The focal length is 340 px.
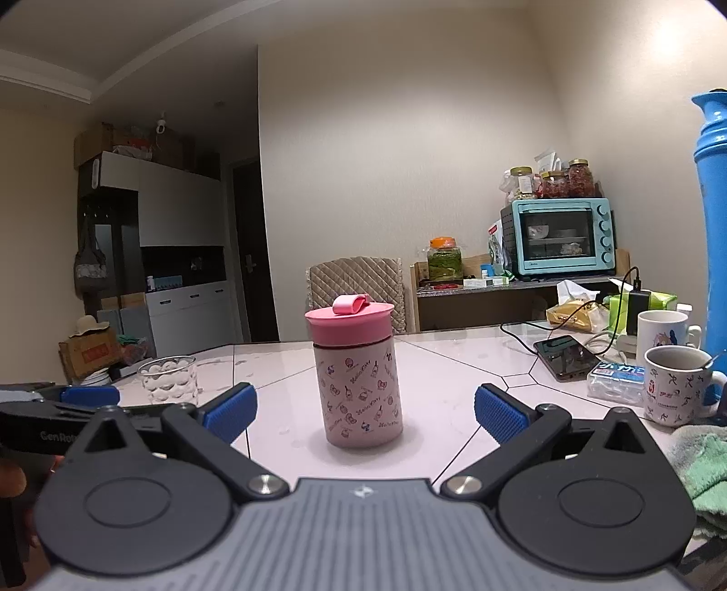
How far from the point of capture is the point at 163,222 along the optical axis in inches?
90.61

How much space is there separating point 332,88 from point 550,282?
1371 millimetres

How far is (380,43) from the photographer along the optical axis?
1.375m

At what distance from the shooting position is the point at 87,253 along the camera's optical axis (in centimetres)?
175.8

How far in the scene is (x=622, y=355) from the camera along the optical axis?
15.75 inches

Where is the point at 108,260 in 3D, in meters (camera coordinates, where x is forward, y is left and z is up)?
(2.013, 1.952, 0.357)

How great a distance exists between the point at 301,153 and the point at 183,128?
162.9 cm

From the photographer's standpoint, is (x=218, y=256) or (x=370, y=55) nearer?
(x=370, y=55)

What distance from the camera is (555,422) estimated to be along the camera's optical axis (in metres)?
0.077

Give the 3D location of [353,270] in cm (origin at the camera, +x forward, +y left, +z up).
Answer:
(145.3, 5.0, 15.9)

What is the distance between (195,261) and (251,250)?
586mm

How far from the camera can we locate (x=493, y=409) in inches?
4.64

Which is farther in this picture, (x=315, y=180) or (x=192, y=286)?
(x=192, y=286)

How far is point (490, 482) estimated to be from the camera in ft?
0.175

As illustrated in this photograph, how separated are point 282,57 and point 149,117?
1.301 metres

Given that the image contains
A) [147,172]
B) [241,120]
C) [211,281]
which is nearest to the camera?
[147,172]

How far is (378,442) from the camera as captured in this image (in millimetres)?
321
